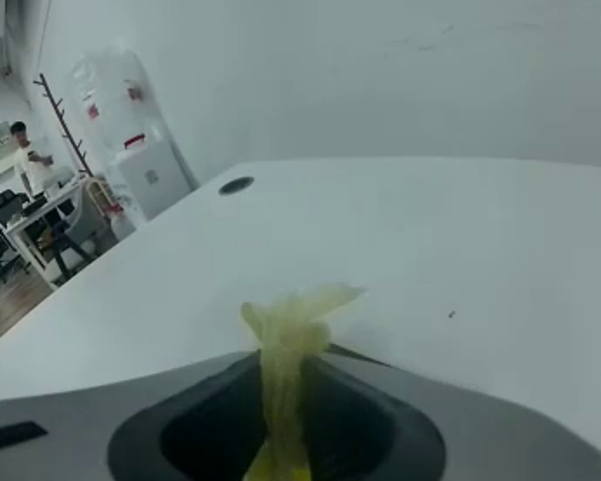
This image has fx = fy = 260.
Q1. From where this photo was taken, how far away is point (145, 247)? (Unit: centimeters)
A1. I'd estimate 35.5 cm.

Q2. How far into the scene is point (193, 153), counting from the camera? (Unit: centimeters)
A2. Looks like 109.4 cm.

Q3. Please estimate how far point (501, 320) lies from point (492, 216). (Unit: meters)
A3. Roughly 0.115 m.

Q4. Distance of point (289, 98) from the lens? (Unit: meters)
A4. Roughly 0.676 m from the viewpoint.

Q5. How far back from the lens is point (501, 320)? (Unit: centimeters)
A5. I'd say 13.9 cm.

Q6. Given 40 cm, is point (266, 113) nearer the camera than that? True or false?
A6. false

